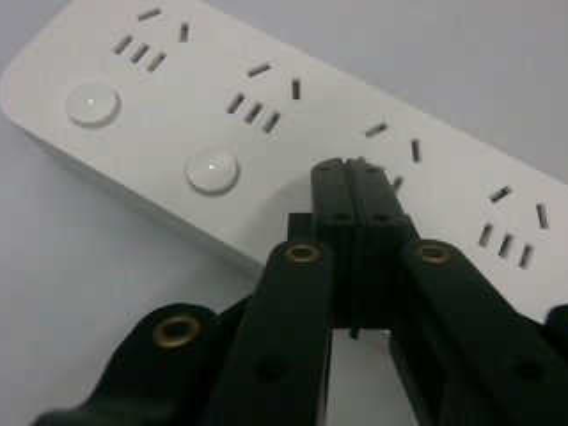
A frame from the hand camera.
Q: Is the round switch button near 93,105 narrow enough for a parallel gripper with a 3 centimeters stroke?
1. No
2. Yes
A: 2.
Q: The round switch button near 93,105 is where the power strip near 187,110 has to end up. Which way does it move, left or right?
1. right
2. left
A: 2.
